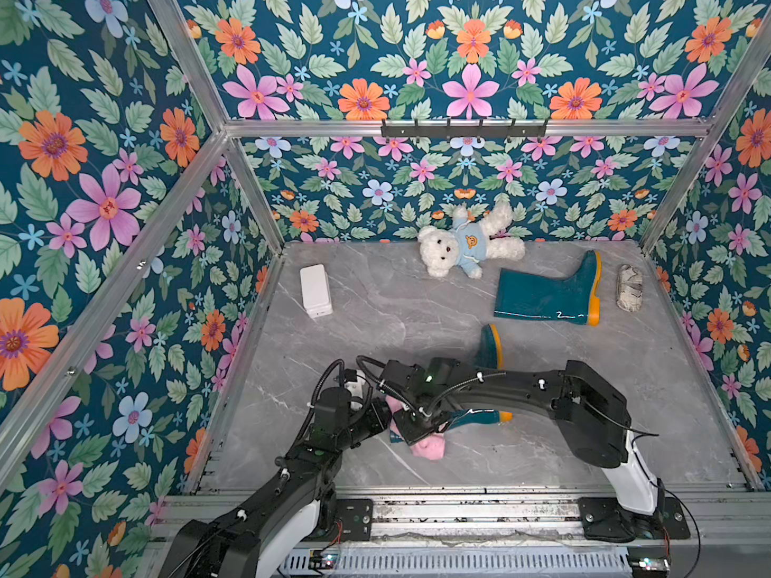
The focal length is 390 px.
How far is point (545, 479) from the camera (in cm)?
80.0
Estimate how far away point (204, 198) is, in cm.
91.5
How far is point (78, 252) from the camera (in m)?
0.602
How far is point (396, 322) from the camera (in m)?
1.052
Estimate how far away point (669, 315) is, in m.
1.117
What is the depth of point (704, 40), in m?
0.814
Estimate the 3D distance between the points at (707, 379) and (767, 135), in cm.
58.7
